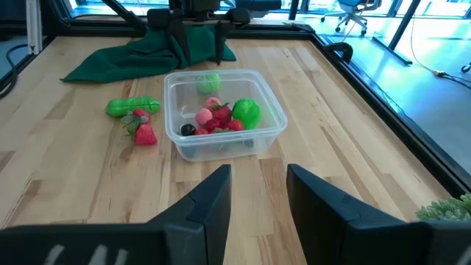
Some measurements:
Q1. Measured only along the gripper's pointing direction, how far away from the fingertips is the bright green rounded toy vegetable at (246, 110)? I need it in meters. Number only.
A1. 0.274

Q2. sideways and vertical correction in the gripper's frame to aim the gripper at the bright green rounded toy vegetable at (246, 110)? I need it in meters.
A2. left by 0.002, down by 0.045

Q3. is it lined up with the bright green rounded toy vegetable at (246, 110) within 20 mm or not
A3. No.

